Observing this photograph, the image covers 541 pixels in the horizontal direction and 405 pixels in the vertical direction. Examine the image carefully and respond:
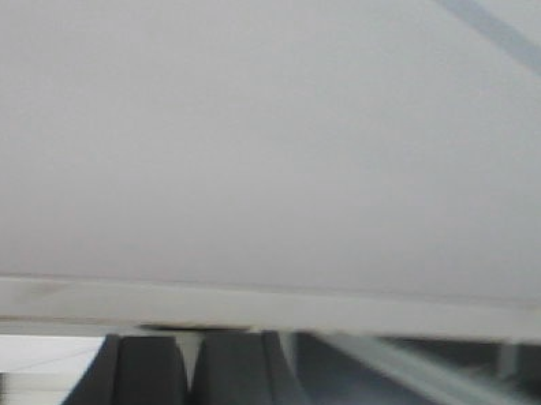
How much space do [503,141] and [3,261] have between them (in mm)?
470

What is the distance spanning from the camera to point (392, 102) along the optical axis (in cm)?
64.1

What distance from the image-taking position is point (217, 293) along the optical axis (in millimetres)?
579

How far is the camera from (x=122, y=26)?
21.94 inches

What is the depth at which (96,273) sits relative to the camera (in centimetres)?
55.0

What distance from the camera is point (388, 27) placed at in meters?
0.638

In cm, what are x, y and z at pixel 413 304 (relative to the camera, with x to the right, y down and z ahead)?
(12.9, 9.4, 63.9)

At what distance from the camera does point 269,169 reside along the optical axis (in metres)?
0.598

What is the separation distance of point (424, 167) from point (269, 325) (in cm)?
20.6

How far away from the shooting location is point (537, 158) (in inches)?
27.09

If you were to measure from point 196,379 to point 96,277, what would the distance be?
467 mm

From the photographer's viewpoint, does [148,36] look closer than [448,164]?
Yes

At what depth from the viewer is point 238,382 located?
3.90 inches

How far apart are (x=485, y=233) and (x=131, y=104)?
1.153 feet

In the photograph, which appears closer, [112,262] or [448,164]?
[112,262]

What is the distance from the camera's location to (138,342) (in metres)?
0.112

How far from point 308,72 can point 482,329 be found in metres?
0.297

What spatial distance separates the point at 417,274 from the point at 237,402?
565 mm

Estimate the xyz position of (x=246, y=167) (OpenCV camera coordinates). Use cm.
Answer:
(-2.1, -3.1, 59.1)

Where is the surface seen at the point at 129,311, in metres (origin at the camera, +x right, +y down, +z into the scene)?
(-0.117, 0.091, 0.550)
